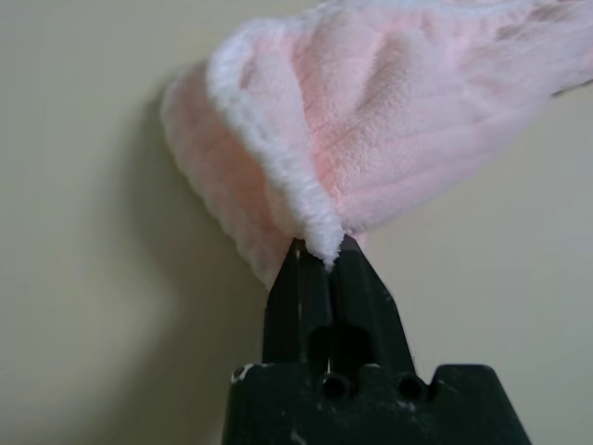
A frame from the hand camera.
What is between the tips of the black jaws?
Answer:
The edge of a piece of fabric is between the jaw tips.
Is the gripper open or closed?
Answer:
The gripper is closed on what it is holding.
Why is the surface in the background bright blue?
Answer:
The background surface isn't bright blue; it is a plain beige or off-white colour.
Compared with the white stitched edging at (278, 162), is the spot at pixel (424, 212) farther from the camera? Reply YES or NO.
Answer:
YES
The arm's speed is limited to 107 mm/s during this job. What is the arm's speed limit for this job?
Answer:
107 mm/s
